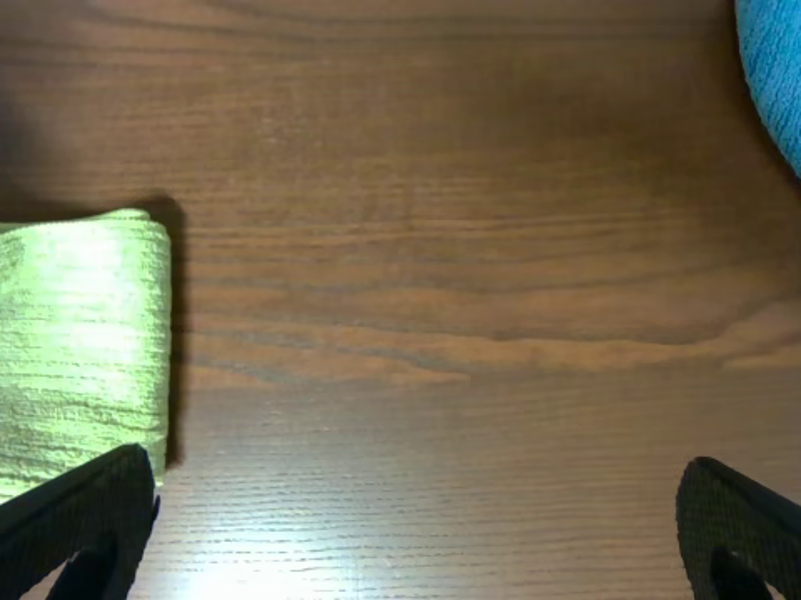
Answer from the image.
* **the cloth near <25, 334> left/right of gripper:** left
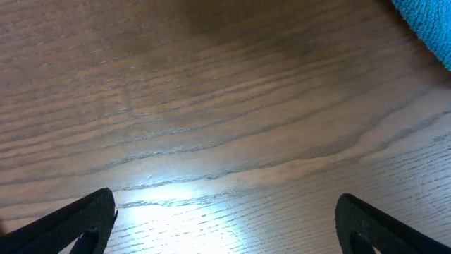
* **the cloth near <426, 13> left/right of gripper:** right
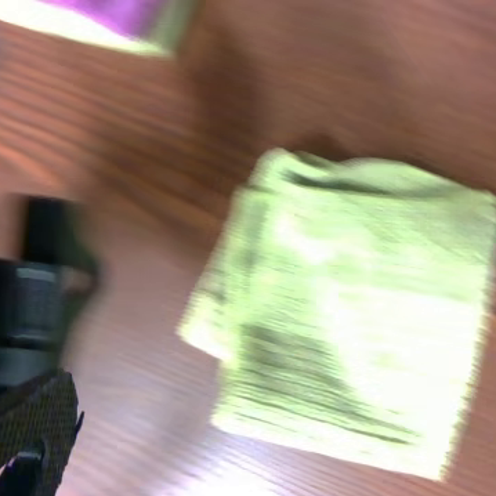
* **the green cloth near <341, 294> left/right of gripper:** right
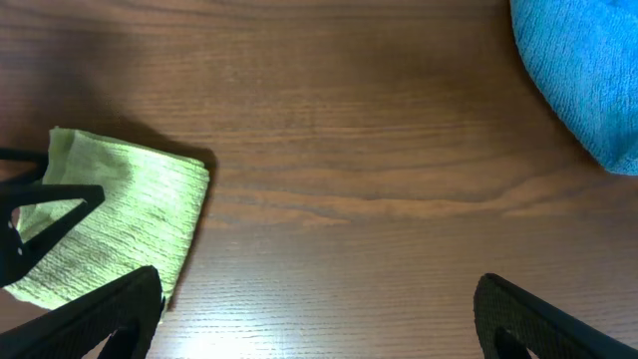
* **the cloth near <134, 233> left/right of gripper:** left
